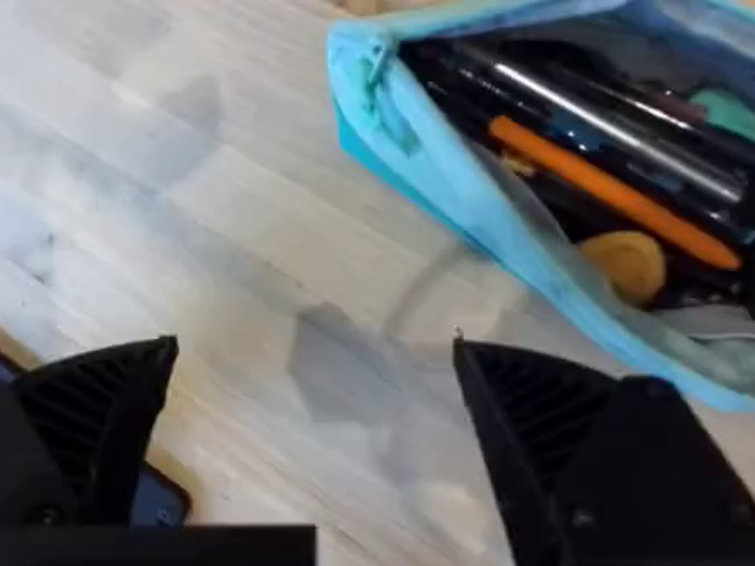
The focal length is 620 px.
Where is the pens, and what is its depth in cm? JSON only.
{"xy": [615, 195], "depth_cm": 25.3}
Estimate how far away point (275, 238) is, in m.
0.349
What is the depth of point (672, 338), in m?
0.224
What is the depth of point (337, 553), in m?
0.354
